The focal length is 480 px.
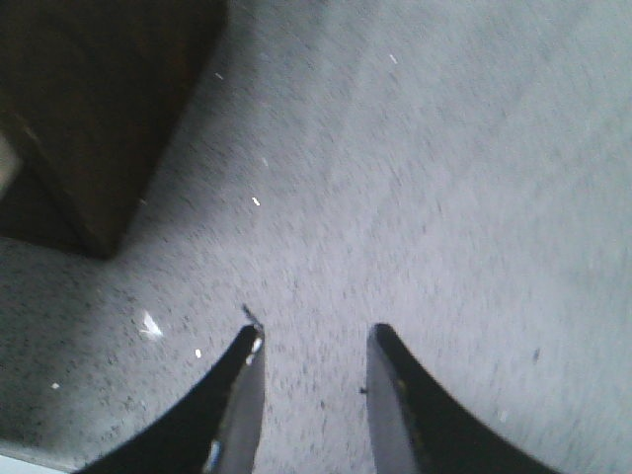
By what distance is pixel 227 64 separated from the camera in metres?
0.428

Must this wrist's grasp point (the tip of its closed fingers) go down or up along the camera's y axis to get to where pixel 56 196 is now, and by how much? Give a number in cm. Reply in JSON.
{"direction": "up", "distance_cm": 4.8}

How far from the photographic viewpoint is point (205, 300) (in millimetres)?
326

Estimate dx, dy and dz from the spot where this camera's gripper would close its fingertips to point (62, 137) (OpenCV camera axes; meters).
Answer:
(-0.119, -0.073, 0.108)

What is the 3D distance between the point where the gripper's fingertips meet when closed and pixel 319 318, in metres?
0.215

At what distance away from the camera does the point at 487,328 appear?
341mm

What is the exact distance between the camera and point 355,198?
0.379 metres

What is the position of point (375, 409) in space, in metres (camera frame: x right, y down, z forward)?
(0.012, 0.038, 0.101)

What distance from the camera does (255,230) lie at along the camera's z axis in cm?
35.5

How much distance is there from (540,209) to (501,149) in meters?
0.063

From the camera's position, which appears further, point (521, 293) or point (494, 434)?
point (521, 293)

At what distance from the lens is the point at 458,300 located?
13.72 inches

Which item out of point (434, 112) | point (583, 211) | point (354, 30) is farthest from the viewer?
point (354, 30)

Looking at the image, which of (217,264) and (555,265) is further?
(555,265)

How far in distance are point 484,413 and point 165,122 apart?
0.298m

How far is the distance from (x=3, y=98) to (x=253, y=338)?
0.154m

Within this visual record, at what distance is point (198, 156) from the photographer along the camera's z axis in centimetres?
37.9

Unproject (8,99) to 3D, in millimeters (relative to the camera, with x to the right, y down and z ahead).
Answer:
(-119, -49, 187)

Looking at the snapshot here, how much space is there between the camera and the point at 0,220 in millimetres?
304

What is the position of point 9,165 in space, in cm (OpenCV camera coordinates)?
(-14.9, -2.9, 23.4)

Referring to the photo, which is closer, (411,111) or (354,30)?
(411,111)

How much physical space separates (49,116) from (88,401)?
0.565 feet

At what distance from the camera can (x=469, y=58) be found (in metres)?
0.468

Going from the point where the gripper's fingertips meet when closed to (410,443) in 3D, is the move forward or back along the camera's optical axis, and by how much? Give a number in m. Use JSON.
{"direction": "back", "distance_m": 0.045}

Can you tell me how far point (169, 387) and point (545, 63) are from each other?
443mm

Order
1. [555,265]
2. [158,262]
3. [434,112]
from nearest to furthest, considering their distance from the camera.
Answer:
[158,262] < [555,265] < [434,112]

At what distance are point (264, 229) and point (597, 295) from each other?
0.829 ft
